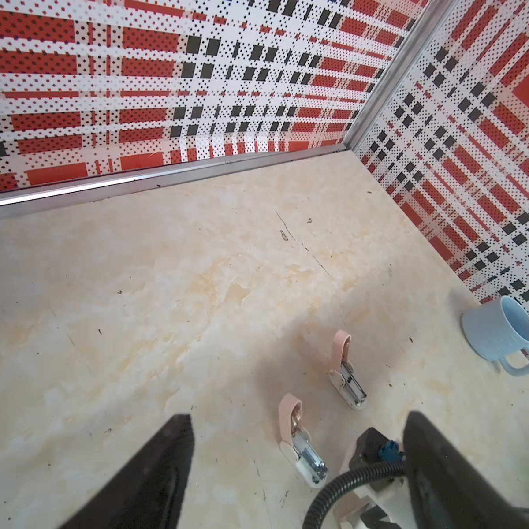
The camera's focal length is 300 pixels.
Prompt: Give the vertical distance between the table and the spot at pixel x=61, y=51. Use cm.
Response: 14.6

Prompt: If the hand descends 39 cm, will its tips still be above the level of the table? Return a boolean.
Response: False.

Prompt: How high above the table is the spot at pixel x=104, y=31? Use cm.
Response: 17.0

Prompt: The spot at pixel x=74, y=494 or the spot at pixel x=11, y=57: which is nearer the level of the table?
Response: spot at pixel x=74, y=494

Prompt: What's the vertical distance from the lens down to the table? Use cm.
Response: 36.9

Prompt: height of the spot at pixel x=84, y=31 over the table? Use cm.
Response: 16.8

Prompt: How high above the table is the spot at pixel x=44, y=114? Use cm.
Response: 7.4

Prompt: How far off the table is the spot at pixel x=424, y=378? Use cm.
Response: 0.0

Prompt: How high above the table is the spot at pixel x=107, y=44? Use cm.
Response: 15.6

